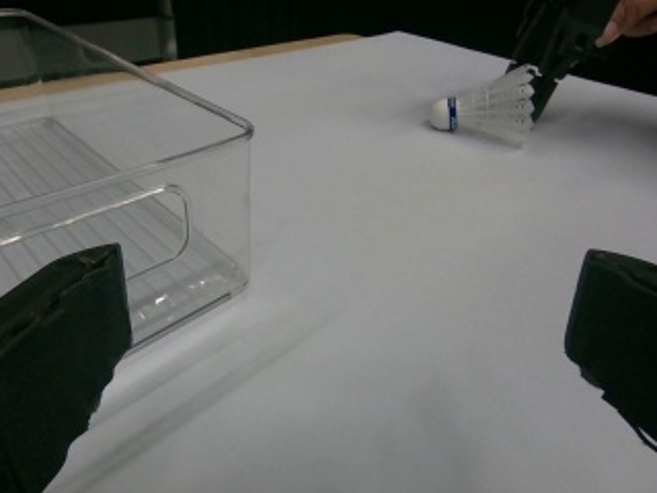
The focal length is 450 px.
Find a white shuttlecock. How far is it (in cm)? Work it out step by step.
Position in the image: (491, 109)
Opposite edges: (434, 104), (530, 104)
Size in pixels = 530 − 434 = 96 px
Physical size ≈ 7.6 cm
Distance from the camera = focal length × physical size / size in pixels = 450 × 7.6 / 96 = 35.6 cm
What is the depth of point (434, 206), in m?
0.287
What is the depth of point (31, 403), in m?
0.060
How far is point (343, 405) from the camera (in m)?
0.167
